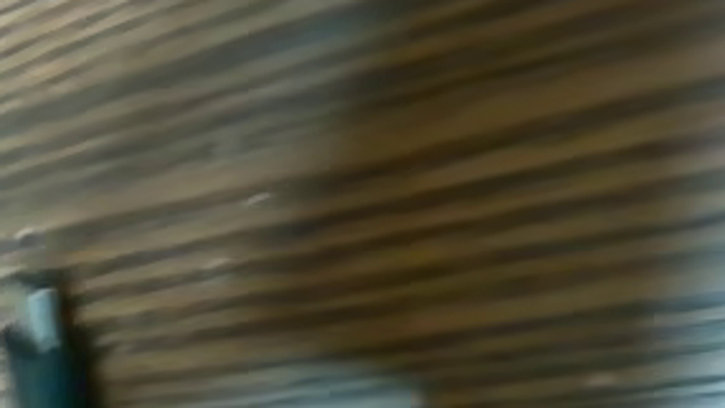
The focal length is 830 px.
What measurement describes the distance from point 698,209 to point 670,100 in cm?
1.1

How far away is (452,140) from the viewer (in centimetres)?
8.4

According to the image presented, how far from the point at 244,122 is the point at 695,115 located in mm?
43

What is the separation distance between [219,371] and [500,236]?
0.036m

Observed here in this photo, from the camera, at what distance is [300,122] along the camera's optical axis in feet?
0.281

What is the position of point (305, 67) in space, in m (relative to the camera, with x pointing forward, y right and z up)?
(0.084, -0.006, 0.014)

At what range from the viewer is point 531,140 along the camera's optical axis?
0.274ft

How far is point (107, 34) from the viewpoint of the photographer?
85mm

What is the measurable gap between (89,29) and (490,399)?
0.195 feet

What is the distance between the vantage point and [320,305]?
0.302ft

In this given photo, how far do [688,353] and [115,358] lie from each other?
6.4cm

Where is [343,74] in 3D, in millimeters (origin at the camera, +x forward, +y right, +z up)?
(83, -2, 13)

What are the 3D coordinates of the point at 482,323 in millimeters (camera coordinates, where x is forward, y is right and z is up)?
(90, 12, -13)

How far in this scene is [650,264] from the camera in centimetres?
8.6

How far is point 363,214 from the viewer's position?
0.088 metres

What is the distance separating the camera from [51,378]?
98 millimetres

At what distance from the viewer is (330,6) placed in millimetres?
82

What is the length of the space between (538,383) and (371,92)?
0.119 ft
